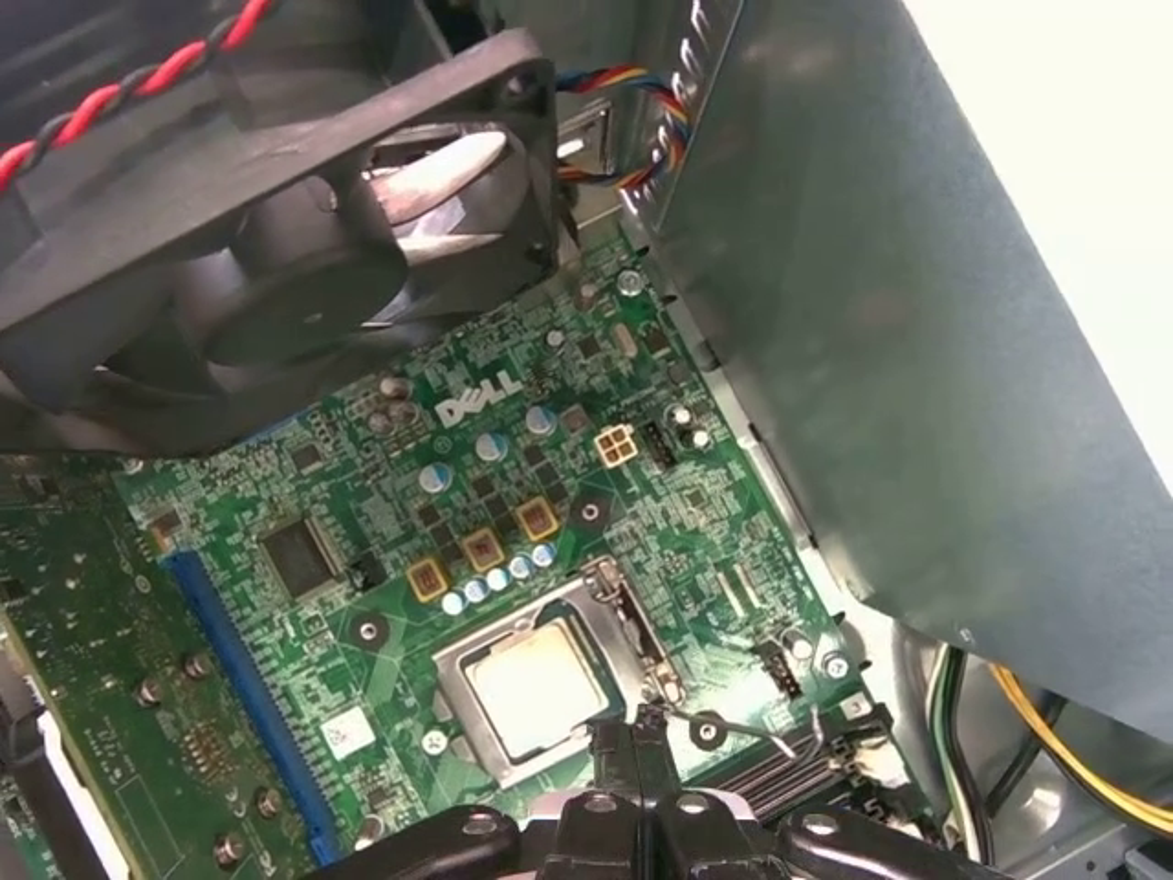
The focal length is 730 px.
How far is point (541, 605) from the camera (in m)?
0.213
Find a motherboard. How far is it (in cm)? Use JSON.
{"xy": [332, 631], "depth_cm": 21.7}
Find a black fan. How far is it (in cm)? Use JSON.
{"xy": [206, 279], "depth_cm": 10.5}
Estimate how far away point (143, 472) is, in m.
0.216
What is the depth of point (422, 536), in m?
0.218
